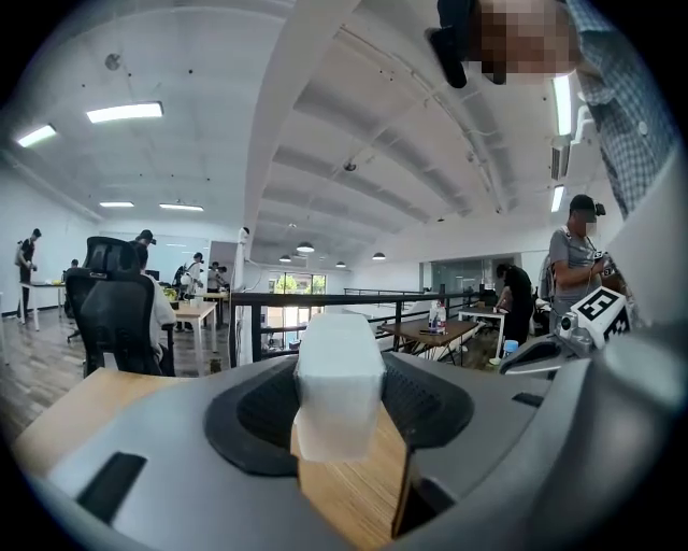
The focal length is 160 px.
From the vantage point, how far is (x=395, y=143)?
92.92 inches

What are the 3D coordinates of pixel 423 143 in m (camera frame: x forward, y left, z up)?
(2.244, -1.437, 2.365)

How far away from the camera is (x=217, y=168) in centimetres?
280.7

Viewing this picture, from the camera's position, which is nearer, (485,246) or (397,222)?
(485,246)

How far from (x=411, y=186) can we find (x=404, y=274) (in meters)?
3.276

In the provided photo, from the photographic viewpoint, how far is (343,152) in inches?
108.87

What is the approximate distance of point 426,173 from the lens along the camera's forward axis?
3.058 m

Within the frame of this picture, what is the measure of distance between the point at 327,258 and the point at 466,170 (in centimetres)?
543.7

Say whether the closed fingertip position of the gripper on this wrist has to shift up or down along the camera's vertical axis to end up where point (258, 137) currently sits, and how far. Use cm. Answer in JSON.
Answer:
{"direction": "up", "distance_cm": 108.3}

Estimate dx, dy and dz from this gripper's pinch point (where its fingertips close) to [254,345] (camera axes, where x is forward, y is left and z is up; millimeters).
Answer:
(806, 569, -392)

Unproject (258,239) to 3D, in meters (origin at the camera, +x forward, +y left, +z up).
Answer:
(6.212, 3.466, 1.523)

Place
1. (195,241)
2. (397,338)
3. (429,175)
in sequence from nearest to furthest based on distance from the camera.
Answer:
(397,338) < (429,175) < (195,241)

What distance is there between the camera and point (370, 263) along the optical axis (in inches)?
266.90

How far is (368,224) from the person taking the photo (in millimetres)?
5599

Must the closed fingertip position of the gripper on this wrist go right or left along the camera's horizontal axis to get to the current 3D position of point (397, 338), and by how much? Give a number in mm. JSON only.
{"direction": "right", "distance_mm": 587}

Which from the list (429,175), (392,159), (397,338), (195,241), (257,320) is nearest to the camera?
(257,320)

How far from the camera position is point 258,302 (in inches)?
36.76

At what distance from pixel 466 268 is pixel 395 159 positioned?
186.49 inches

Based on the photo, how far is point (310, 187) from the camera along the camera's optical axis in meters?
3.975

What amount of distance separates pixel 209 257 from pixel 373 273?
6057 millimetres

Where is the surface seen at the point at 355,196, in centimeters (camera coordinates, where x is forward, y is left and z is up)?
(432.6, -36.8, 226.6)

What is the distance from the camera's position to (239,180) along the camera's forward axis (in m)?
3.367

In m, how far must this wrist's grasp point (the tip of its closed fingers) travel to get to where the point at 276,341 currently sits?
9.469

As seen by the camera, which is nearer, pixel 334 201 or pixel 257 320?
pixel 257 320

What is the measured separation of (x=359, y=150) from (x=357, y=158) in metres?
0.841

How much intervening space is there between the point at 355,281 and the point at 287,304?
6.615 meters

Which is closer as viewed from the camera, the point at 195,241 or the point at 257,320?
the point at 257,320
